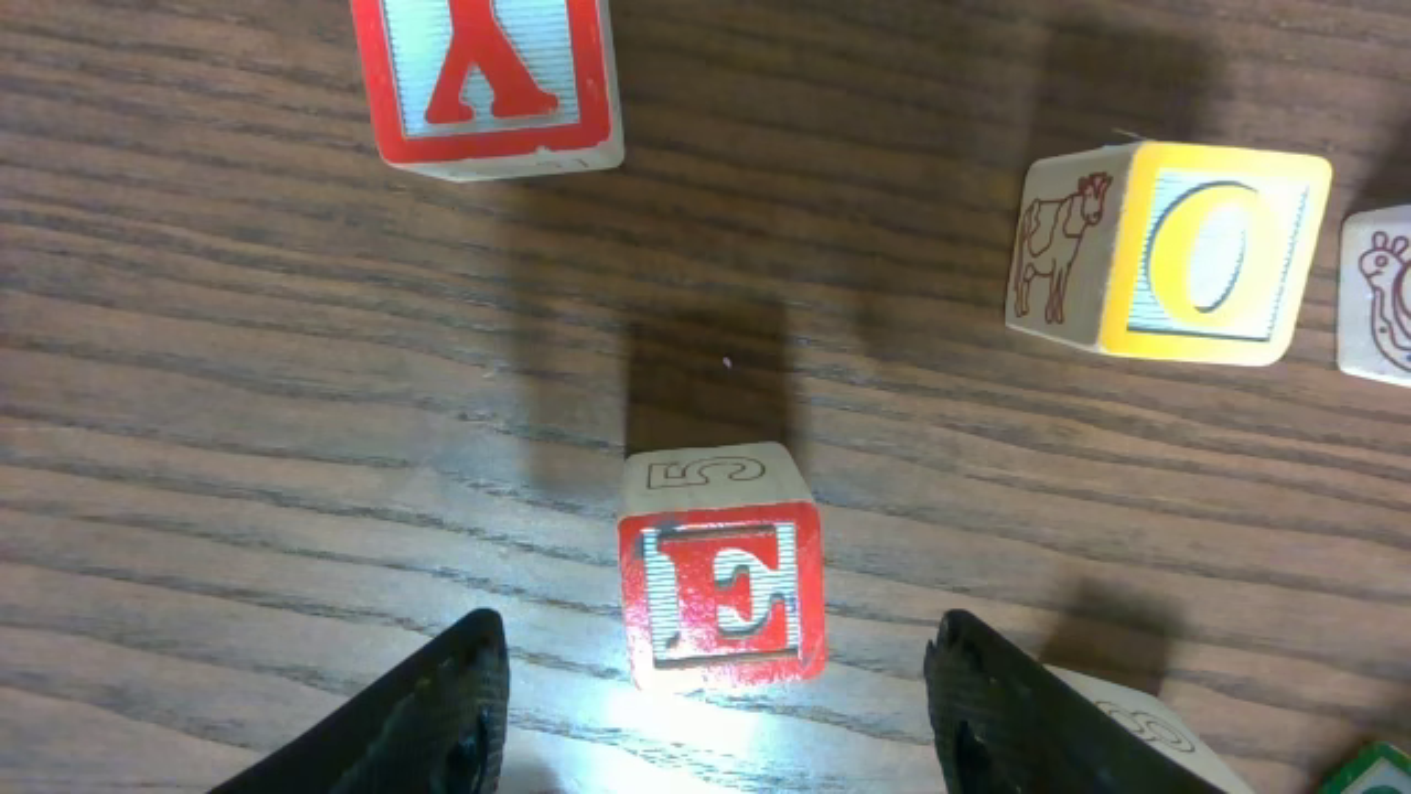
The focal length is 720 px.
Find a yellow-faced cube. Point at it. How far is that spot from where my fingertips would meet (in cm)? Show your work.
Where the fingertips would meet: pixel (703, 650), depth: about 9.5 cm
Yellow-faced cube: pixel (1169, 228), depth: about 9.9 cm
Ahead = object depth - fingertip depth = 9.9 - 9.5 = 0.4 cm
Right of the fingertips: about 6.5 cm
Down from the fingertips: about -5.7 cm
Straight-line distance = sqrt(ahead^2 + right^2 + down^2) = sqrt(0.4^2 + 6.5^2 + (-5.7)^2) = 8.7 cm
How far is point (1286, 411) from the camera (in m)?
0.137
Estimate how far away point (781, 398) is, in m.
0.132
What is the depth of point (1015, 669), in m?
0.074
